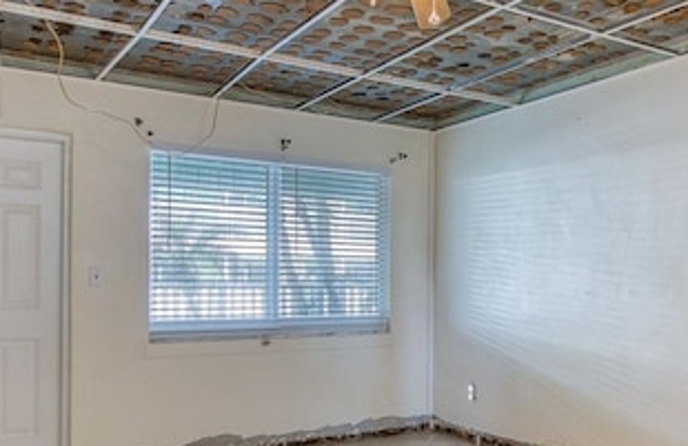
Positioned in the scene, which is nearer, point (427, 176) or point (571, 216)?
point (571, 216)

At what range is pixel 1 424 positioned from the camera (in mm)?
4360

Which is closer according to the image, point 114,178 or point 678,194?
point 678,194

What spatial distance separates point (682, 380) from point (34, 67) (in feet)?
13.6

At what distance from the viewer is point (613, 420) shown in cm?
408

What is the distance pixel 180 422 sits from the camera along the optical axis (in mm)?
4786

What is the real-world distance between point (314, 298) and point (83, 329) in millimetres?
1597

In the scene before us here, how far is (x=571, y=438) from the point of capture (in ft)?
14.3

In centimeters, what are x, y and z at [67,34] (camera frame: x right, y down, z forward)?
(-143, -98, 400)

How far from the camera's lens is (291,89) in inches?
196

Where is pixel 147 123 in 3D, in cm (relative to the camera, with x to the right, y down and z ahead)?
(-125, -63, 484)

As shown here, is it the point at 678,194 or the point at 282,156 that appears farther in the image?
the point at 282,156

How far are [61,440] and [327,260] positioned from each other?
2136 millimetres

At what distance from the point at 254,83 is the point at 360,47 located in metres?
1.05

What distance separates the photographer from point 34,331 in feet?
14.7

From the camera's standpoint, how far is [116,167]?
4726 millimetres

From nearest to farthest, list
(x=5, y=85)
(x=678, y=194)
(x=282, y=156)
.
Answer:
(x=678, y=194) < (x=5, y=85) < (x=282, y=156)

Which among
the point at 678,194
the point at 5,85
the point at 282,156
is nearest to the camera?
the point at 678,194

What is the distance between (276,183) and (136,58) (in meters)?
1.32

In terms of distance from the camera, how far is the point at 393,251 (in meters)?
5.65

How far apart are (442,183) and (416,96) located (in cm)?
96

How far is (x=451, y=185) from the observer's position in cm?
564

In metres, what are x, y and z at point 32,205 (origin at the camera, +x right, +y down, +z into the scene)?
(-1.86, -0.09, 4.52)
